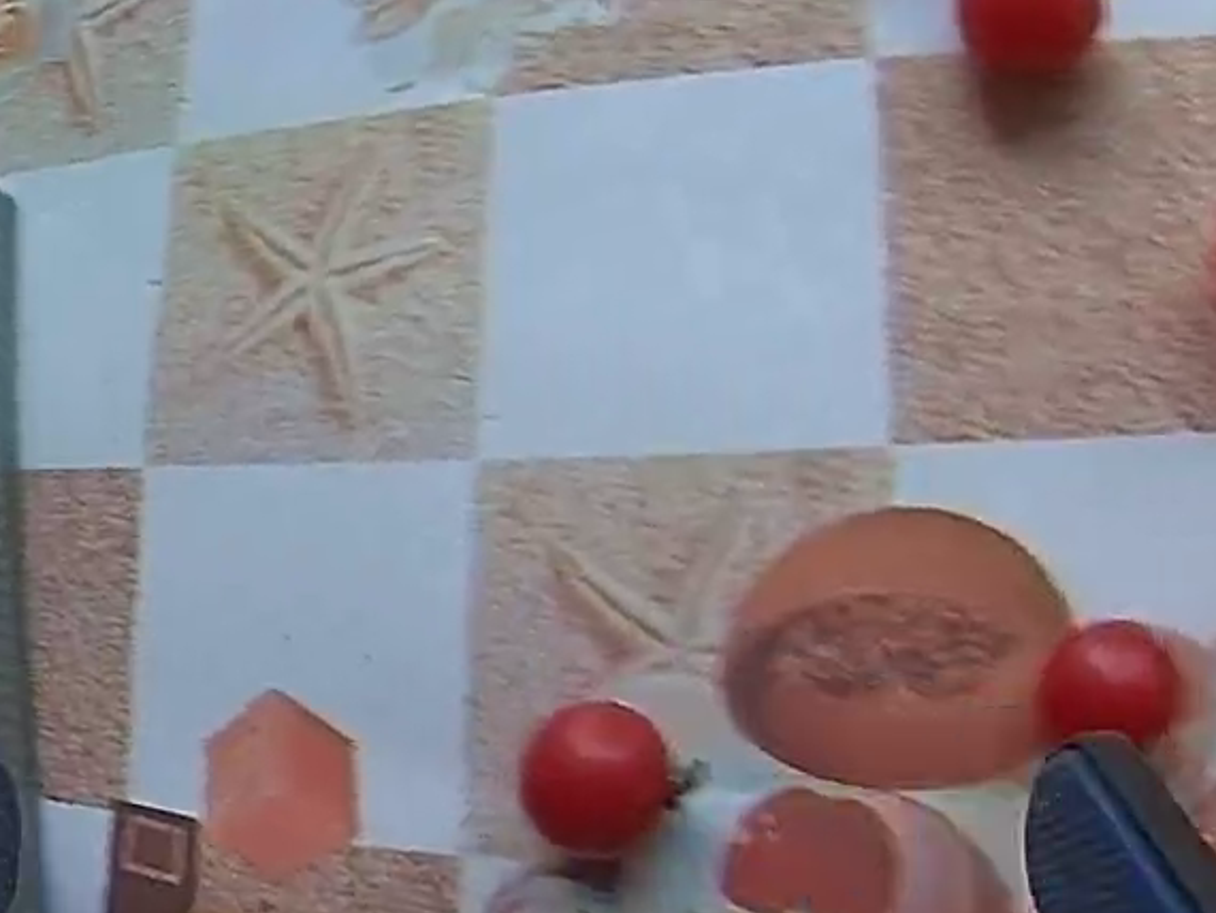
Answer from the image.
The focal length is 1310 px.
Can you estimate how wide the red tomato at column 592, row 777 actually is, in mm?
That'd be about 22 mm.
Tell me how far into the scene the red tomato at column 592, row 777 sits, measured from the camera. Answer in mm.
That's 177 mm.
